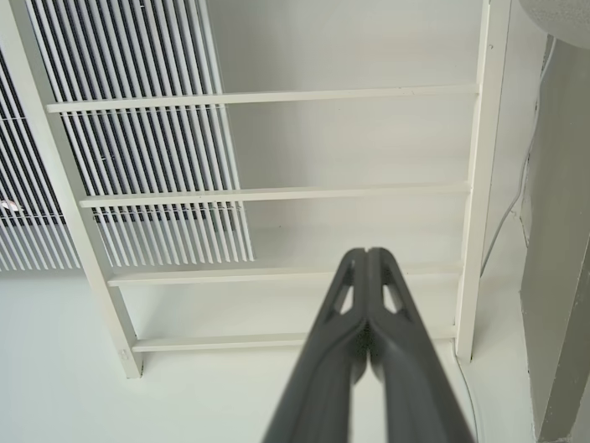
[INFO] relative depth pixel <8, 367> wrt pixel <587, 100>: 54.1 centimeters.
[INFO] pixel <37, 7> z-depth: 81.3 centimeters.
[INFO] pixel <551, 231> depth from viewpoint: 82.2 centimeters.
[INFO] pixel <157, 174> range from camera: 93.0 centimeters.
